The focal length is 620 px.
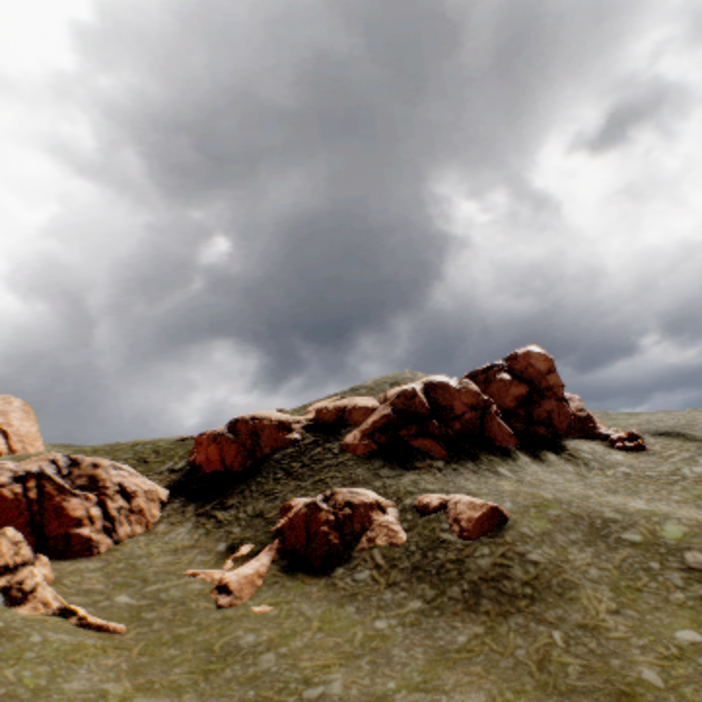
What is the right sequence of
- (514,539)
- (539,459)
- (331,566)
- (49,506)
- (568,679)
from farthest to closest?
(539,459), (49,506), (331,566), (514,539), (568,679)

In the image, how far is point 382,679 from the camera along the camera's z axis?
21451 millimetres

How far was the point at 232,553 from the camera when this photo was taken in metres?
33.8

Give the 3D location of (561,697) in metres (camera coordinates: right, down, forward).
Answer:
(7.24, 11.98, 19.27)

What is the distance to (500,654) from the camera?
22.0m

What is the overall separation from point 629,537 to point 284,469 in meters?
21.9

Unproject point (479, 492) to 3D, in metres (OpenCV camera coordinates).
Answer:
(7.35, 8.14, 33.67)

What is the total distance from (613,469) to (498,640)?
22919 mm

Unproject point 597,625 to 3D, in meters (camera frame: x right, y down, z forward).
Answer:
(10.02, 11.15, 22.80)

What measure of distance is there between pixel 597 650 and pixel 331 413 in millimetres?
25959

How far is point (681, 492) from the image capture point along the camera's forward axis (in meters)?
36.8

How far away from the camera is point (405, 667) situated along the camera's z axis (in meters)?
22.0

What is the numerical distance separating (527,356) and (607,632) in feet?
95.5

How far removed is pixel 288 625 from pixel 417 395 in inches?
724

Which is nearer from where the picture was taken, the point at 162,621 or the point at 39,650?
the point at 39,650

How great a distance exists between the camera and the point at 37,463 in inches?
1509

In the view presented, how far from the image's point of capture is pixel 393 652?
2307 cm

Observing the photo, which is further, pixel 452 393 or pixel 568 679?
pixel 452 393

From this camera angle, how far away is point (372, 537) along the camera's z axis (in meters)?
31.2

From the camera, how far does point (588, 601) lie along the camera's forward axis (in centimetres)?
2425

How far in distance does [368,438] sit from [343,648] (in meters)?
17.1

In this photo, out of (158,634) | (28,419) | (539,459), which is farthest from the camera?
(28,419)

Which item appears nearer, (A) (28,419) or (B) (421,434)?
(B) (421,434)
